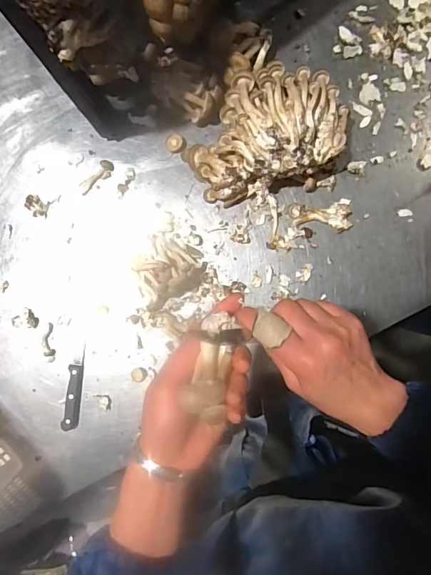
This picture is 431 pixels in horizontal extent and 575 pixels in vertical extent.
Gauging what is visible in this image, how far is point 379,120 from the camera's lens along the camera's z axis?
62.8 cm

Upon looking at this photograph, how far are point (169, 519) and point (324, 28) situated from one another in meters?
0.699

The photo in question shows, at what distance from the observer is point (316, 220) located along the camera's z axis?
613 mm

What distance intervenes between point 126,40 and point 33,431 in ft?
1.914

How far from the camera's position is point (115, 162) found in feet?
2.071

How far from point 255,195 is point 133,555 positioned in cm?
47.5

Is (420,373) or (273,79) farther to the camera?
(420,373)

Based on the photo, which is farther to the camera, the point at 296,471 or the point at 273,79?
the point at 273,79

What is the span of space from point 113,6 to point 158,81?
10.0 centimetres

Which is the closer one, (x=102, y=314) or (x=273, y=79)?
(x=273, y=79)

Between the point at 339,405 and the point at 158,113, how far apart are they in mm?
498

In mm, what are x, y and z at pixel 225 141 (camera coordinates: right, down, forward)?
(15, -205, 577)

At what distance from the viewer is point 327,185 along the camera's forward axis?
62.0 cm

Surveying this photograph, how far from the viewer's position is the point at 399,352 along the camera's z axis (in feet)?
4.188

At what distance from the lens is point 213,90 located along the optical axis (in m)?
0.588

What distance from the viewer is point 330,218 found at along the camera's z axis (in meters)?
0.606

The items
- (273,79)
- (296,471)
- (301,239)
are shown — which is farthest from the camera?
(301,239)

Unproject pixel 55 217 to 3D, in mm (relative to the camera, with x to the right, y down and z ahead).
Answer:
(-244, -107, 627)

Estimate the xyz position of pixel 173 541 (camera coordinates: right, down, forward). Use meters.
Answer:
(-0.034, 0.205, 0.331)

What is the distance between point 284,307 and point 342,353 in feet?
0.198

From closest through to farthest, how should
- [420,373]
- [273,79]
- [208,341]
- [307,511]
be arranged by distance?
[307,511] < [208,341] < [273,79] < [420,373]

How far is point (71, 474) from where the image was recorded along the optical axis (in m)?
0.629

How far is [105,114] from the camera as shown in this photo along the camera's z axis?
0.603 m
